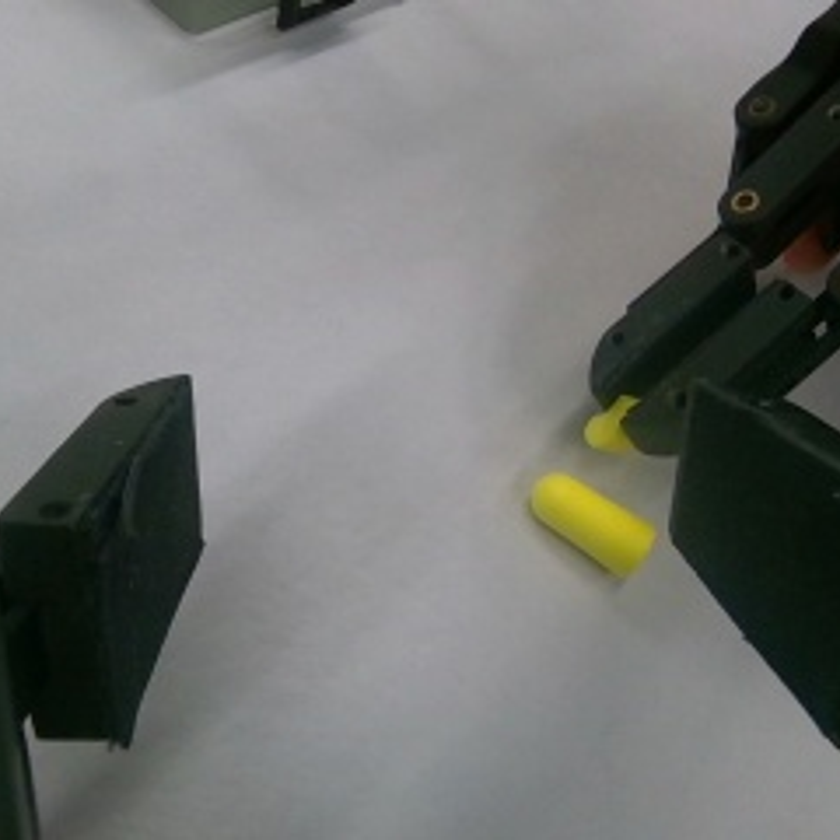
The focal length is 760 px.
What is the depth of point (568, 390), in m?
0.18
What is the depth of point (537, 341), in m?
0.18
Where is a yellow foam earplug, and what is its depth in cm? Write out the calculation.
Location: (593, 523)
Endpoints: (535, 485), (643, 556)
Span in pixels = √((643 − 535)² + (556 − 485)²) = 129 px
True span ≈ 2.5 cm
Distance = focal length × true span / span in pixels = 760 × 2.5 / 129 = 14.7 cm
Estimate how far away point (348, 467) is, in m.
0.15
